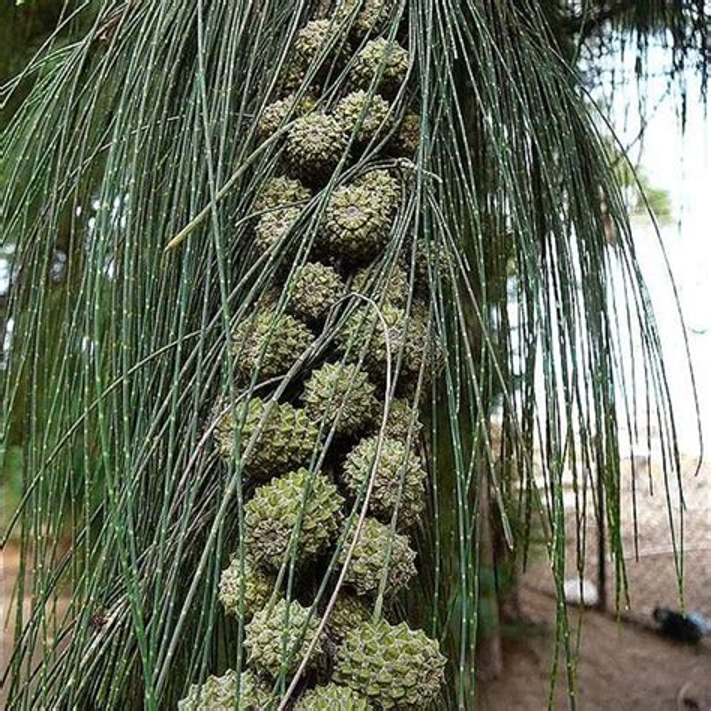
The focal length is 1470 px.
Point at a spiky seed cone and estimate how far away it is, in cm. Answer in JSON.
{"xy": [272, 440], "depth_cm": 36.0}
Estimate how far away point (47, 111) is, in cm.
47.8
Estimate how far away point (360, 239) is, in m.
0.390
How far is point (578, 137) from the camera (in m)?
0.470
